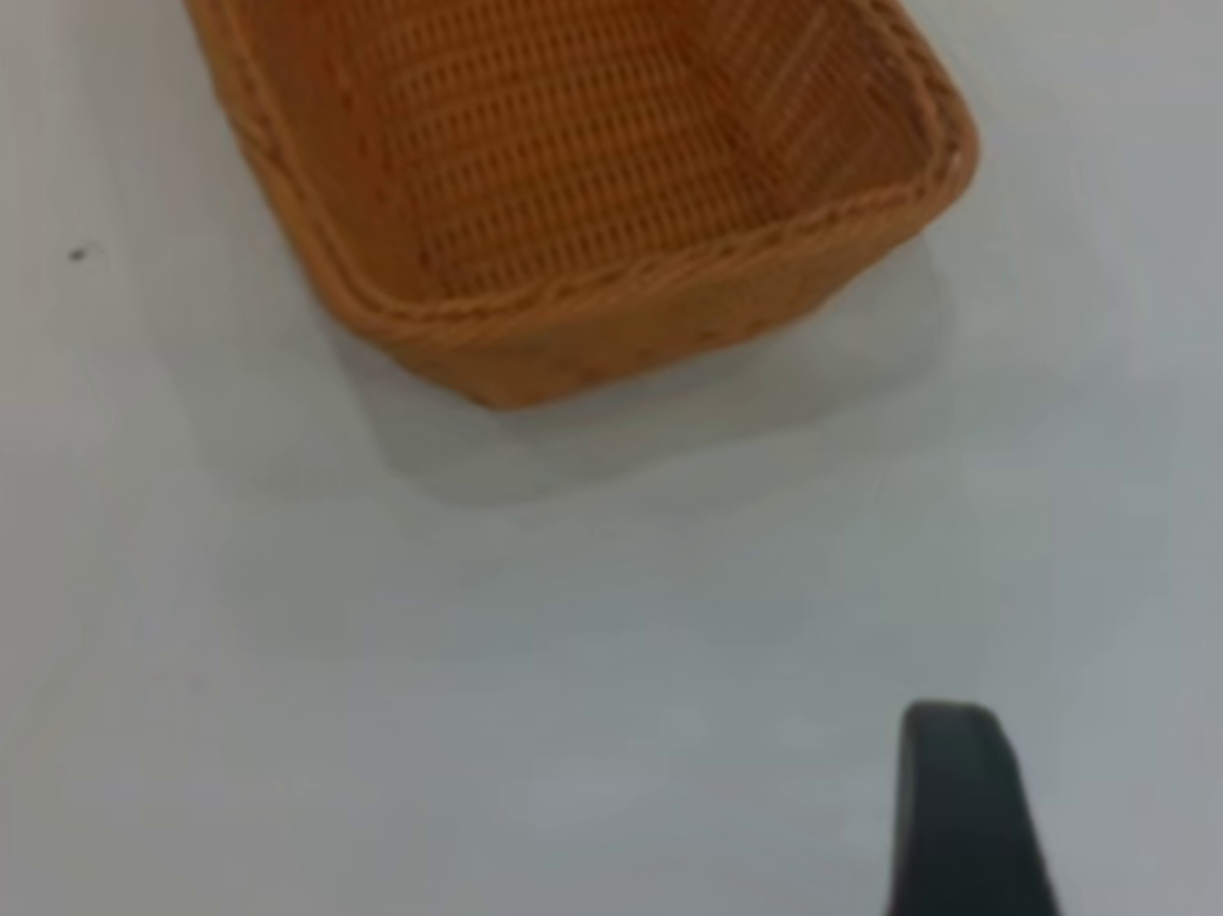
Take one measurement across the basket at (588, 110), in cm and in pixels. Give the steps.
True size ~ 21.4 cm
Edges: (232, 125), (970, 125)
Size in the image = 970 - 232 = 738 px
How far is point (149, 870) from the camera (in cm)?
40.8
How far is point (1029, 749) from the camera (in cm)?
43.2
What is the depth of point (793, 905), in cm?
40.7
